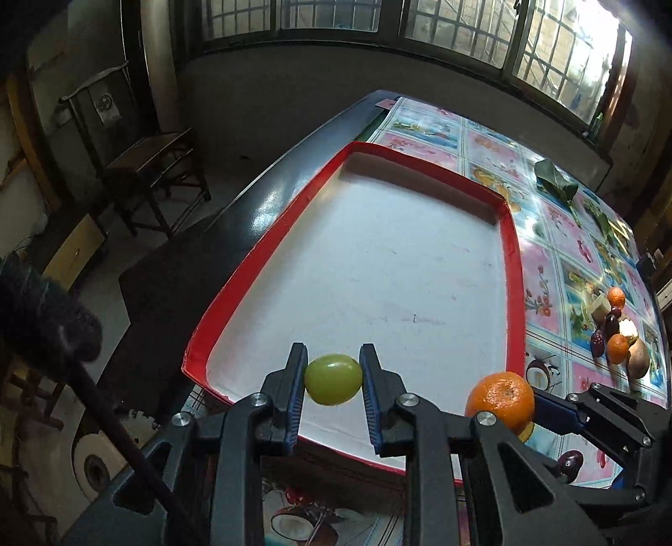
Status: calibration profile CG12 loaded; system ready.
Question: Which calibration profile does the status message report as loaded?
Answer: The loaded calibration profile is CG12.

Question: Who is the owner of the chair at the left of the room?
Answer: The photo cannot show that.

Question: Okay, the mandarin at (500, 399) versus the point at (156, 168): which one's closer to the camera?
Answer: mandarin

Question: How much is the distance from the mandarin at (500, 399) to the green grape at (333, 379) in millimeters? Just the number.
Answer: 80

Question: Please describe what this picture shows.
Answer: A dark gripper holds a small green fruit in front of a white tray with a red rim, on a table with a patterned covering and assorted fruit to the right, in a room with windows and a dark chair.

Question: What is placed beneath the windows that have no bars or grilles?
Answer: The windows in view do in fact have a grille across them.

